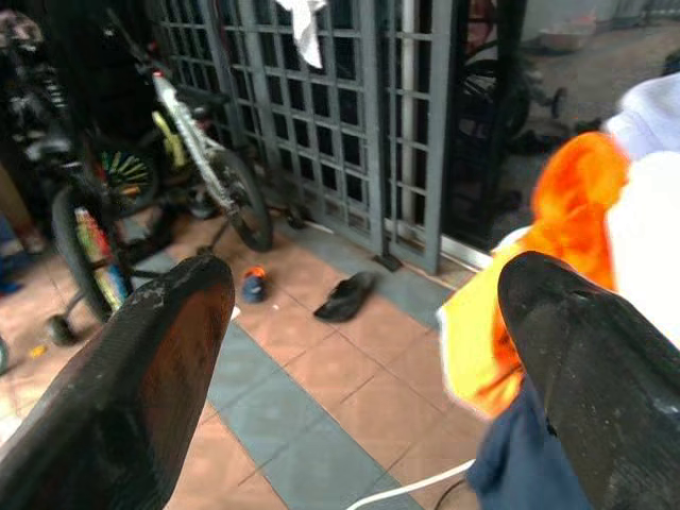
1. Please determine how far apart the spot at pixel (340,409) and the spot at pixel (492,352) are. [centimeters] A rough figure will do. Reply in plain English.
Taking depth into account, the spot at pixel (340,409) and the spot at pixel (492,352) are 75 cm apart.
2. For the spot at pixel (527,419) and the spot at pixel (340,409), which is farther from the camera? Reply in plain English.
Out of the spot at pixel (527,419) and the spot at pixel (340,409), the one further from the camera is the spot at pixel (340,409).
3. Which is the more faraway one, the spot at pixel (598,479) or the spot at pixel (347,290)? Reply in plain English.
Of the spot at pixel (598,479) and the spot at pixel (347,290), the more remote from the camera is the spot at pixel (347,290).
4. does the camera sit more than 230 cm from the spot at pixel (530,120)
No
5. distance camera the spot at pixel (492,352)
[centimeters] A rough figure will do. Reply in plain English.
The spot at pixel (492,352) sits 35 cm from the camera.
